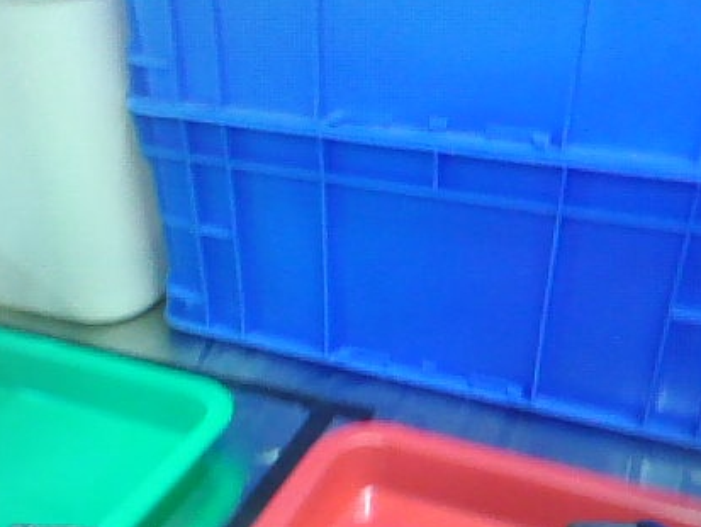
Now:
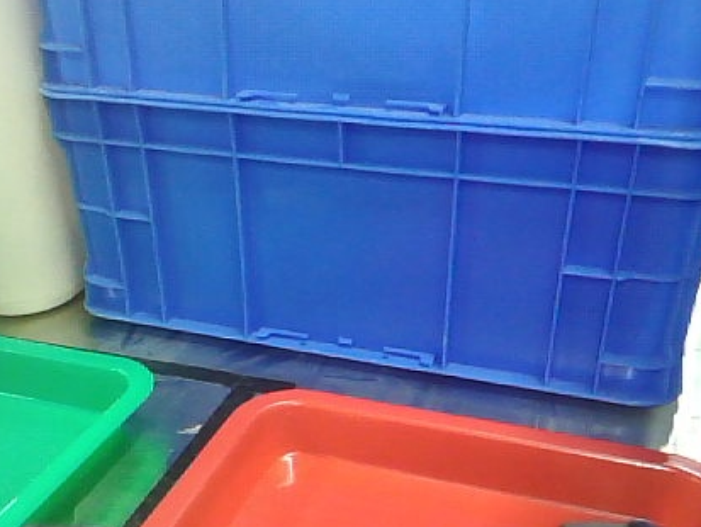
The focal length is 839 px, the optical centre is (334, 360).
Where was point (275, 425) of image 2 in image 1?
[356, 465]
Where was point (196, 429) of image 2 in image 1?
[273, 454]
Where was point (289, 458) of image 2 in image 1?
[368, 492]
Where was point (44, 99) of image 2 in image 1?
[131, 114]
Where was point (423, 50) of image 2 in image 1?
[532, 77]
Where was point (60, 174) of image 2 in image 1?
[145, 183]
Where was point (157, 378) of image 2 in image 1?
[236, 399]
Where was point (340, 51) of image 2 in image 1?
[441, 75]
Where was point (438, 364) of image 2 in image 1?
[527, 397]
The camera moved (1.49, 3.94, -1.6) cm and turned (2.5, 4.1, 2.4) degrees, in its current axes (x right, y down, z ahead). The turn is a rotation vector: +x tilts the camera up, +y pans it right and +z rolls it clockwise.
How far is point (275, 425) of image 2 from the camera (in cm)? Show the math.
In image 1: (356, 465)
Lens distortion: small
Without the rotation = (356, 465) rotated by (-2.5, -4.1, -2.4) degrees = (301, 503)
Parallax in y = 503 - 425 = 78 px
Pixels from centre = 503 - 360 = 143 px
Depth = (focal length × move down - pixels from centre × move ahead) / parallax = (839 × 3.94 - 143 × (-1.6)) / 78 = (3305.66 - (-228.8)) / 78 = 3534.46 / 78 = 45.3 cm
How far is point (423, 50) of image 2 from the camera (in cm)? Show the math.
In image 1: (532, 77)
Lens distortion: small
Without the rotation = (532, 77) rotated by (-2.5, -4.1, -2.4) degrees = (456, 114)
Parallax in y = 114 - 50 = 64 px
Pixels from centre = 114 - 360 = -246 px
Depth = (focal length × move down - pixels from centre × move ahead) / parallax = (839 × 3.94 - (-246) × (-1.6)) / 64 = (3305.66 - 393.6) / 64 = 2912.06 / 64 = 45.5 cm
